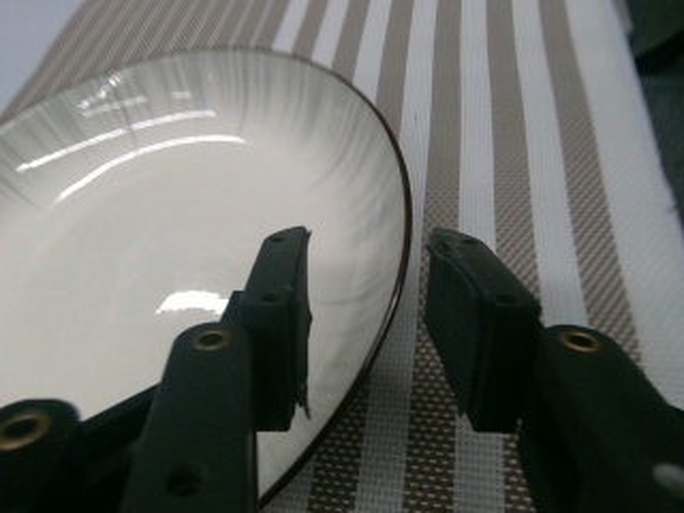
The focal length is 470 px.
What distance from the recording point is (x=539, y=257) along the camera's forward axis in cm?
13.6

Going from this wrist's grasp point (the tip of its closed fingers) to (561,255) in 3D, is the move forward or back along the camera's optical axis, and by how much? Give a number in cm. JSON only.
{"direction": "forward", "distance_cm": 2.3}

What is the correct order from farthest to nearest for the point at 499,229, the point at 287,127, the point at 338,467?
the point at 287,127 → the point at 499,229 → the point at 338,467

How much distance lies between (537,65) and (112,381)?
18.9cm

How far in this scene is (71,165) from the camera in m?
0.179

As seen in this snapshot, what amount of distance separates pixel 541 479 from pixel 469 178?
0.108 m

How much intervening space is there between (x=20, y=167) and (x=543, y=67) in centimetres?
20.5

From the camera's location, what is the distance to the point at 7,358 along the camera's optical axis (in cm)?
15.1

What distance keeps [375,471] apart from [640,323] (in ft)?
0.255

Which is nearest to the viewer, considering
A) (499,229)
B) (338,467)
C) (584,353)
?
(584,353)

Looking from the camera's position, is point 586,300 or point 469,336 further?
point 586,300

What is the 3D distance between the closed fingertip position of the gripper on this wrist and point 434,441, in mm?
42

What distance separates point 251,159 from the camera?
170 mm

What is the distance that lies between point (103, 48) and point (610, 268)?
0.904ft

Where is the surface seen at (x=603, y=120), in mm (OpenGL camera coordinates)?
(91, 47, -162)

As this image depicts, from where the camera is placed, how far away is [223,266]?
0.490 feet

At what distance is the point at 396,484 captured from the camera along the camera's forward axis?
0.110m

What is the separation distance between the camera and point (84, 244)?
172 millimetres

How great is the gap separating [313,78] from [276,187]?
0.039 m

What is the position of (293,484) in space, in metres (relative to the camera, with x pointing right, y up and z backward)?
(-0.012, -0.056, -0.114)

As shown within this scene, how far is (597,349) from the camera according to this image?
6.6cm

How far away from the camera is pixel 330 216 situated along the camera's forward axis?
14.6 centimetres

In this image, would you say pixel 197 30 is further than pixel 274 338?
Yes

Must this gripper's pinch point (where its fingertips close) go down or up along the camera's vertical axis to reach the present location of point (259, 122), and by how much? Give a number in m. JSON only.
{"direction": "up", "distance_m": 0.056}

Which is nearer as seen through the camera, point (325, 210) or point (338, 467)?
point (338, 467)

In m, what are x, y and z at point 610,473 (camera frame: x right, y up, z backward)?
(0.028, -0.022, -0.048)

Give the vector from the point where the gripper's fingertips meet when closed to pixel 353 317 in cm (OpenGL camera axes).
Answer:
(-0.4, -0.9, -0.4)
